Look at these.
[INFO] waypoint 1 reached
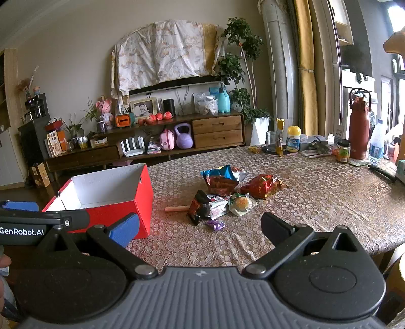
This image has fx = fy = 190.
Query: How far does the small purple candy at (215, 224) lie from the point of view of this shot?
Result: about 1.4ft
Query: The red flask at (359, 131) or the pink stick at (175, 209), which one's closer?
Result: the pink stick
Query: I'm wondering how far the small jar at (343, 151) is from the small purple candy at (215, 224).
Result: about 1.9ft
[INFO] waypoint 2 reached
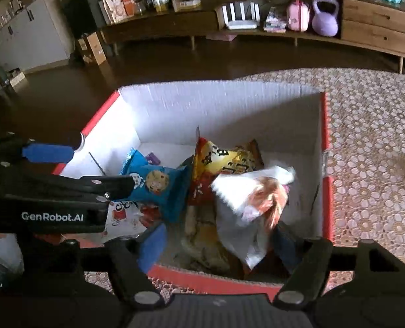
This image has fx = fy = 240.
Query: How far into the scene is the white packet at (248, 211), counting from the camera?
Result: about 0.4ft
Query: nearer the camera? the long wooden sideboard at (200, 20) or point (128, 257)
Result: point (128, 257)
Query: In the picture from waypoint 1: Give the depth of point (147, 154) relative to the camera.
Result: about 6.5ft
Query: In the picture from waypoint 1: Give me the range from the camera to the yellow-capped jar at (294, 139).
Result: about 2.4ft
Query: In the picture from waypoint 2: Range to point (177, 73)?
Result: about 5.3ft
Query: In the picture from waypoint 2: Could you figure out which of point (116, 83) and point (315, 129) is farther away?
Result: point (116, 83)
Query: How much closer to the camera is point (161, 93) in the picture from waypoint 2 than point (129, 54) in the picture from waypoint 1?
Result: 4.7ft
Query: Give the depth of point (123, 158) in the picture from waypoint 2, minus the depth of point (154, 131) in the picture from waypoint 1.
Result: -5.6ft
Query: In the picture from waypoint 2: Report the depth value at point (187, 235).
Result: about 0.8ft
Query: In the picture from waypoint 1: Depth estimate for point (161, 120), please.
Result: about 6.5ft
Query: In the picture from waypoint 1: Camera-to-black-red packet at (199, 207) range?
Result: about 1.4ft
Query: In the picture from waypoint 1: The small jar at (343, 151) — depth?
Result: about 1.9ft
